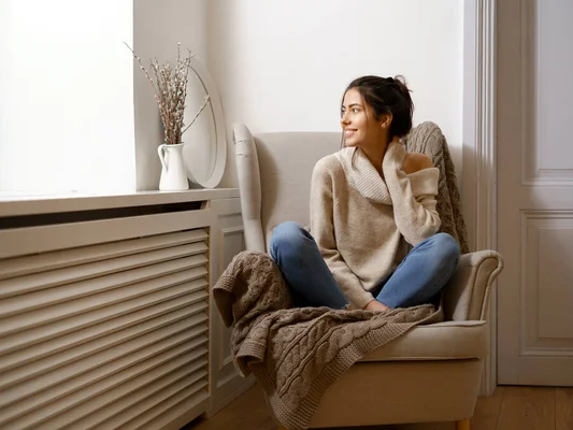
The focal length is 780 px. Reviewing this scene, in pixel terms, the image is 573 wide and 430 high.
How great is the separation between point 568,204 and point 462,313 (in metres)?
0.96

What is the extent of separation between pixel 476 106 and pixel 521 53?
0.30 m

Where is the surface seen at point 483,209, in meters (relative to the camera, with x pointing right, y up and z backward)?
(0.70, 0.02, -2.80)

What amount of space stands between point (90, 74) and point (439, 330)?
1310 mm

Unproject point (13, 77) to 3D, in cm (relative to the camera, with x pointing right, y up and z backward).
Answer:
(-86, 43, -247)

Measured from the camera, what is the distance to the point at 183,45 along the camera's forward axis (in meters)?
2.76

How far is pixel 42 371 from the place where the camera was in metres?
1.60

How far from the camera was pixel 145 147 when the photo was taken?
246 centimetres

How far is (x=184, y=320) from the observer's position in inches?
89.9

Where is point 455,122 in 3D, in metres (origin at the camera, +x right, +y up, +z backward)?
(0.60, 0.33, -2.80)

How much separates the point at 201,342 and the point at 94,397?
633 millimetres

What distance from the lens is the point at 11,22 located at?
8.07 feet

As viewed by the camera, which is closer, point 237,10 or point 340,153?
point 340,153

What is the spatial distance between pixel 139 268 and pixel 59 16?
36.1 inches

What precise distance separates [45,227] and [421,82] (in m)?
1.63

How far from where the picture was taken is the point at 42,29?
8.03ft

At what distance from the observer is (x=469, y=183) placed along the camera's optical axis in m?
2.79

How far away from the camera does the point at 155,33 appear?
2532 mm

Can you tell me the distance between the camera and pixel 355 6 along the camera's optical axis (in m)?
2.87

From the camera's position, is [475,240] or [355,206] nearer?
[355,206]
